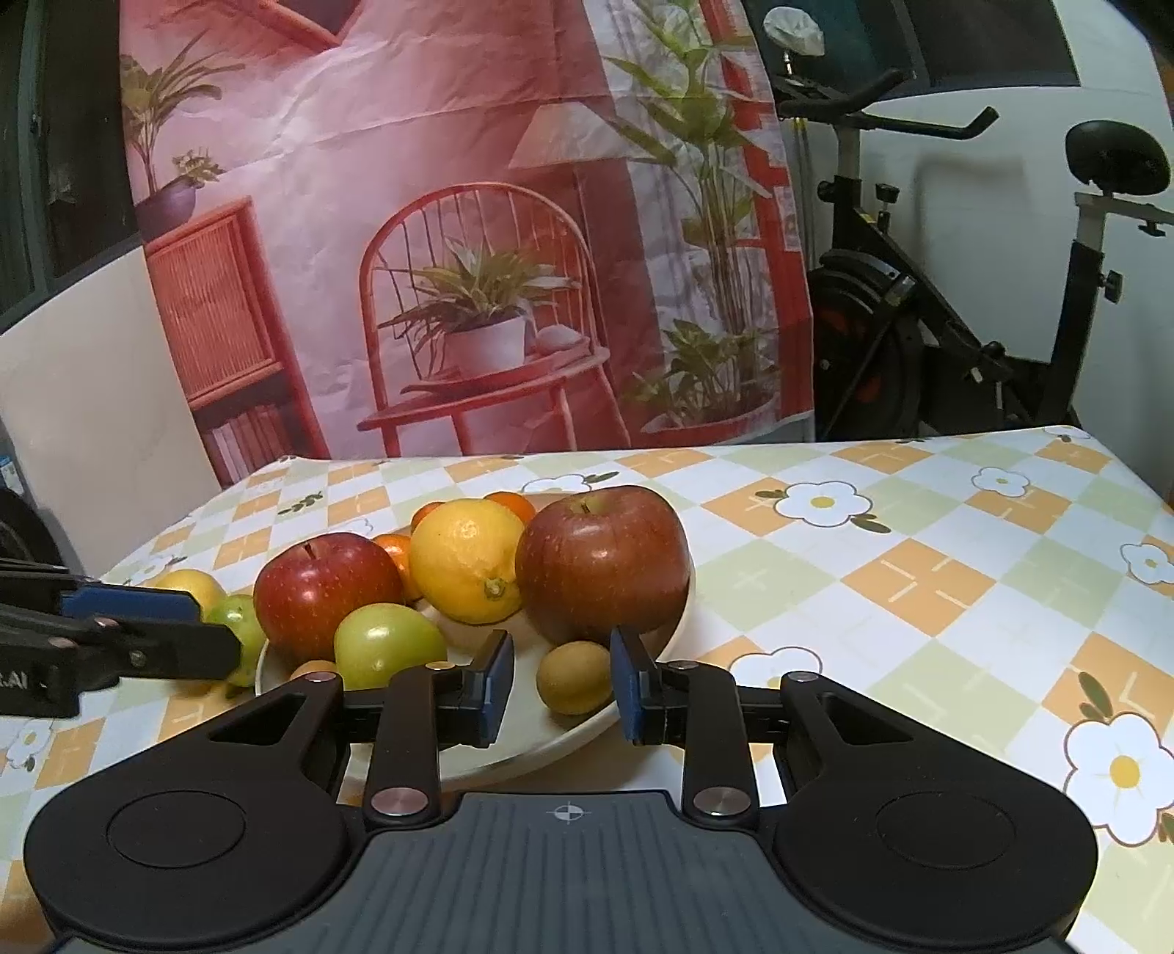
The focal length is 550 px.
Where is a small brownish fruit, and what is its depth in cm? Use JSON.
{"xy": [574, 677], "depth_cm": 17.2}
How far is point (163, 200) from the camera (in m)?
0.60
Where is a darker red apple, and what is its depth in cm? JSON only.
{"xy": [604, 562], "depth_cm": 18.4}
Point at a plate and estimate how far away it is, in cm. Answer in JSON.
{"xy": [520, 715], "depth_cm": 19.1}
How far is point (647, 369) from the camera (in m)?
1.01
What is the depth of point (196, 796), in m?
0.05
